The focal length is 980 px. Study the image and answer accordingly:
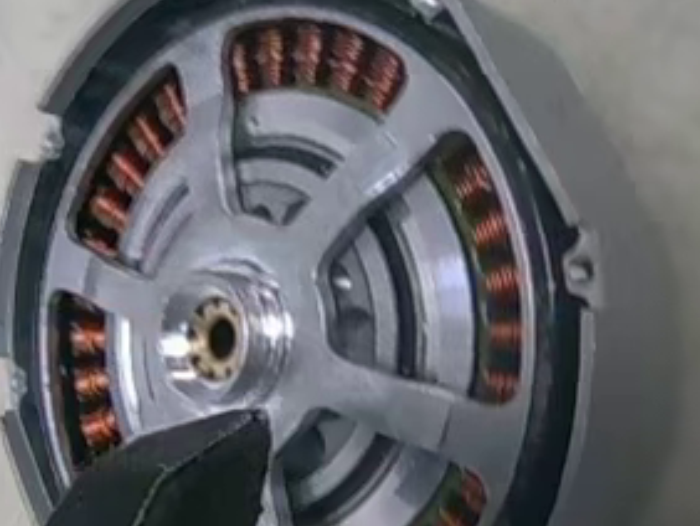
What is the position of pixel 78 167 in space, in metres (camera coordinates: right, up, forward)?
(-0.034, 0.012, 0.131)

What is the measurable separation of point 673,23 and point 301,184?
0.047 m

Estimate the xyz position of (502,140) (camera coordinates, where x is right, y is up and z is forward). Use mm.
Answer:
(15, 12, 95)

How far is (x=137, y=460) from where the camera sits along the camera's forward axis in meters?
0.081

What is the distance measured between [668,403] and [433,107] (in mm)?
42

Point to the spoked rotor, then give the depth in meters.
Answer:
[244,316], 0.108 meters

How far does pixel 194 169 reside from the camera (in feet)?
0.386

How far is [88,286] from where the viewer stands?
0.129 meters

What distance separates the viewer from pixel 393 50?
0.103m

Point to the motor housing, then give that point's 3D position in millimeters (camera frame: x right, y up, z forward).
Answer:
(309, 331), at (-4, -7, 105)

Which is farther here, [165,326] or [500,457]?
[165,326]

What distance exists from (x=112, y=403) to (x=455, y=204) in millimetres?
57

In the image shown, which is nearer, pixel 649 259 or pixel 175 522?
pixel 175 522

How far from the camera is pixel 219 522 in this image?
0.085m

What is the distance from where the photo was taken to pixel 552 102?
9.9 cm

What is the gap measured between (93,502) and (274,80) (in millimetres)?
56

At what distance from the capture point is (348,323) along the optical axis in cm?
10.5

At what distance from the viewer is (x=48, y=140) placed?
13.3cm
